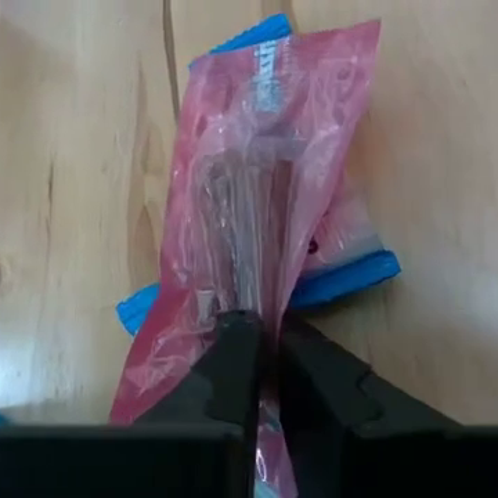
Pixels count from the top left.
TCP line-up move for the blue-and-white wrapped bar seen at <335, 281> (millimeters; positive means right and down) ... 16, -12
